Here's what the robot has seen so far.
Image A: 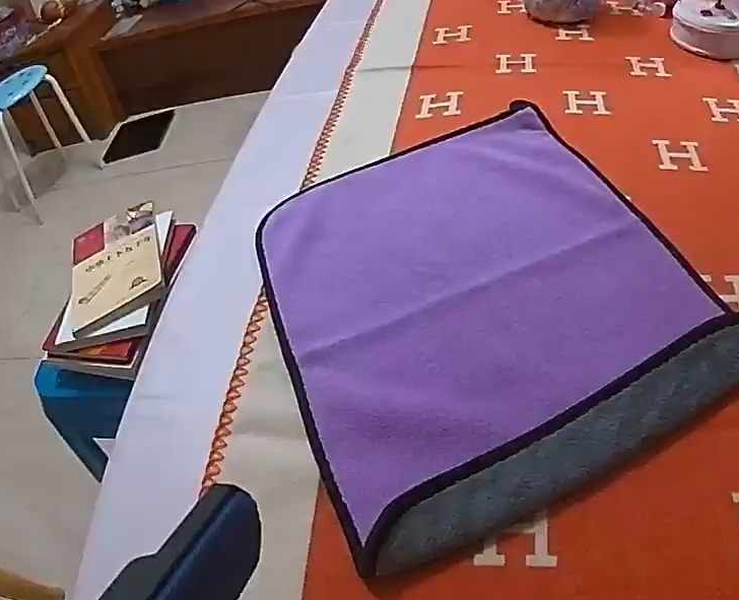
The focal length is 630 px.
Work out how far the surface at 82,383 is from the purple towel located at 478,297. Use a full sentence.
The surface at 82,383 and the purple towel located at 478,297 are 0.656 m apart.

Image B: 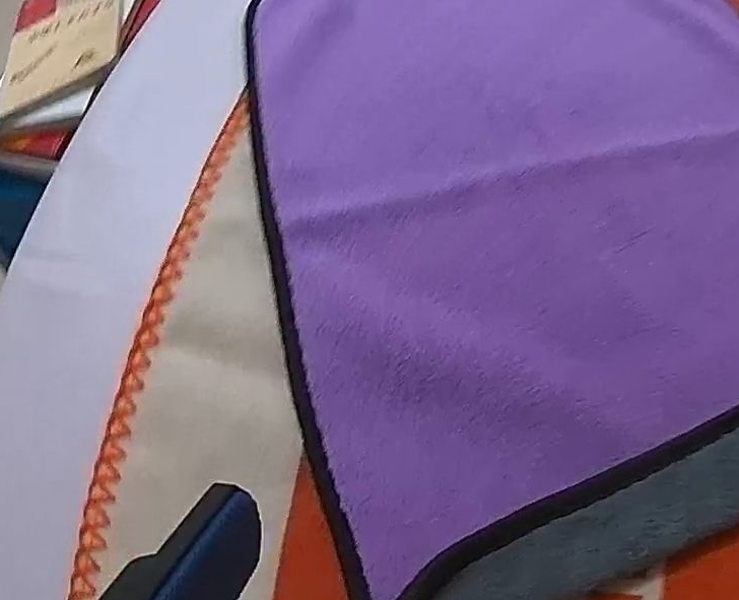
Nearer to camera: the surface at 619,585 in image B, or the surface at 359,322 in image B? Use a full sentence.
When the surface at 619,585 in image B and the surface at 359,322 in image B are compared by distance to the camera, the closer is the surface at 619,585 in image B.

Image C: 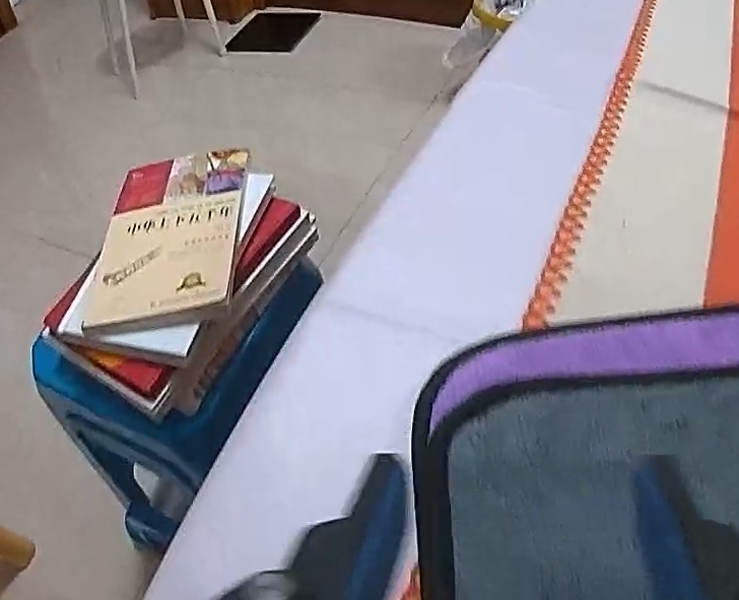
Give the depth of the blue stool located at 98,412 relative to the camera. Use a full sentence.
Seen from the camera, the blue stool located at 98,412 lies at a depth of 0.591 m.

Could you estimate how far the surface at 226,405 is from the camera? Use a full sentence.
The surface at 226,405 lies at roughly 0.601 m from the camera.

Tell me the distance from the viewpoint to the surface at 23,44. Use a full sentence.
Judging by eye, the surface at 23,44 is 2.375 m from the camera.

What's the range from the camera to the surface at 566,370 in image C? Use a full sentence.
The distance between the lens and the surface at 566,370 in image C is 0.243 m.

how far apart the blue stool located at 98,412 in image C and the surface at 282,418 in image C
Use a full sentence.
As the crow flies, the blue stool located at 98,412 in image C to the surface at 282,418 in image C is 0.420 m.

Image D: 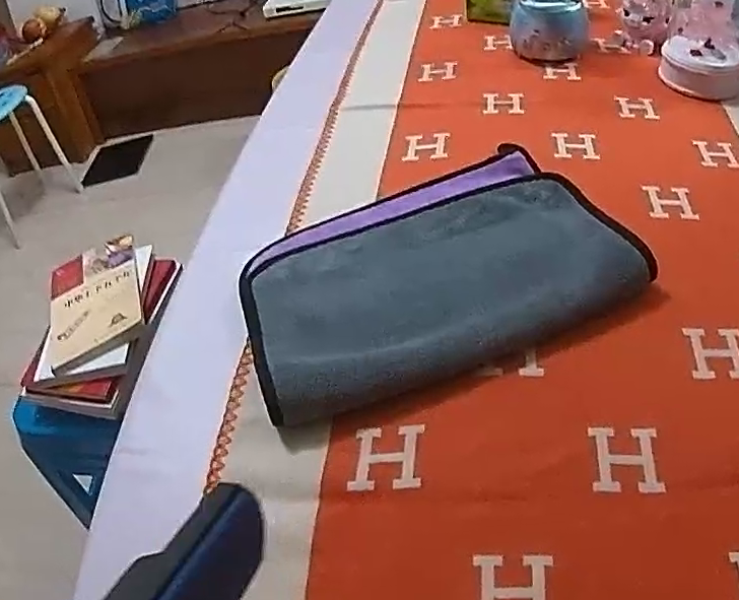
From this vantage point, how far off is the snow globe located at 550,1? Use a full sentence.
The z-distance from the camera to the snow globe located at 550,1 is 0.683 m.

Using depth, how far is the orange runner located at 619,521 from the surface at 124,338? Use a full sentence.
Taking depth into account, the orange runner located at 619,521 and the surface at 124,338 are 0.657 m apart.

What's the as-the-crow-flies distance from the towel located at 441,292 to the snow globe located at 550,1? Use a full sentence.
distance from the towel located at 441,292 to the snow globe located at 550,1 is roughly 0.454 m

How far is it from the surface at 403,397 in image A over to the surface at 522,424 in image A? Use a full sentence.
A string stretched from the surface at 403,397 in image A to the surface at 522,424 in image A would measure 0.078 m.

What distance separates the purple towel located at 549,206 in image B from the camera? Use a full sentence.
The range from the camera to the purple towel located at 549,206 in image B is 0.251 m.

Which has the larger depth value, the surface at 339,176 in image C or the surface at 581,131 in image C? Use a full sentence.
Comparing the surface at 339,176 in image C with the surface at 581,131 in image C, the object at greater depth is the surface at 339,176 in image C.

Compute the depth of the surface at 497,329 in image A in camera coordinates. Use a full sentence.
Relative to the camera, the surface at 497,329 in image A sits at a depth of 0.414 m.

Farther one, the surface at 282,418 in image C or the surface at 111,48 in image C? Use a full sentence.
Between the surface at 111,48 in image C and the surface at 282,418 in image C, the one that lies farther from the camera is the surface at 111,48 in image C.

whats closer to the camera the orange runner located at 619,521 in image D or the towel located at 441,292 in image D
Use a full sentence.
Of the orange runner located at 619,521 in image D and the towel located at 441,292 in image D, the lower depth value goes to the orange runner.

